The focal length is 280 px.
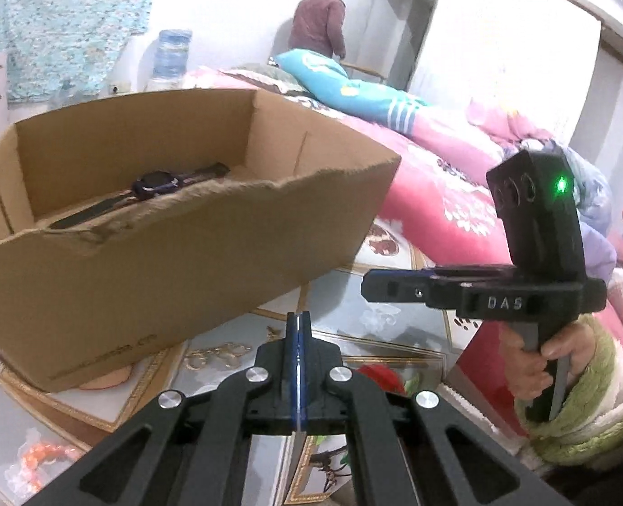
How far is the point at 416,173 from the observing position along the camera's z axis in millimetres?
448

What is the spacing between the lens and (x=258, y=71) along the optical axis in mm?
742

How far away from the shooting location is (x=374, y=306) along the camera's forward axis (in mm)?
237

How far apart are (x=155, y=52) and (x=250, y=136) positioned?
198.8 cm

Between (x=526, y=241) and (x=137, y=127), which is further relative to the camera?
(x=137, y=127)

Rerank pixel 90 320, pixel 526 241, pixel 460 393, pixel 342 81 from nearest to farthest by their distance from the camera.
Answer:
pixel 90 320 < pixel 526 241 < pixel 460 393 < pixel 342 81

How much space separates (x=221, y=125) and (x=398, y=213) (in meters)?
0.28

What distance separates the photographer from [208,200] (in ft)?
0.35

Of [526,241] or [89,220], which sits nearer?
[526,241]

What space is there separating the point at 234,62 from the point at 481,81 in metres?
2.23

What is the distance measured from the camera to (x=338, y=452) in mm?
135

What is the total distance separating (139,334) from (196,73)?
987mm

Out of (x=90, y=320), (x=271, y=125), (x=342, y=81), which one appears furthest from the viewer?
(x=342, y=81)

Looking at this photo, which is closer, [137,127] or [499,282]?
[499,282]

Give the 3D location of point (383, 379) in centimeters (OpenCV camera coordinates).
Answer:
(5.3, 9.2, 18.2)

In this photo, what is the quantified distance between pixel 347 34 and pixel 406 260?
3.01m

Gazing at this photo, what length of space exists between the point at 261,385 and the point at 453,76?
2.97 metres

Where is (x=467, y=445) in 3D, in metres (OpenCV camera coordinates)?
(0.040, 0.049, 0.049)

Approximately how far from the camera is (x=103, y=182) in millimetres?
235

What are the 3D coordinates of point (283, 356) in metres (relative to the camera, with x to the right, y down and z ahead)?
(-0.010, 0.037, 0.093)

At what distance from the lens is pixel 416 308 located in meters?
0.25

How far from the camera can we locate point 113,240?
8.4 centimetres

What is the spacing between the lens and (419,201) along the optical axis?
1.308ft
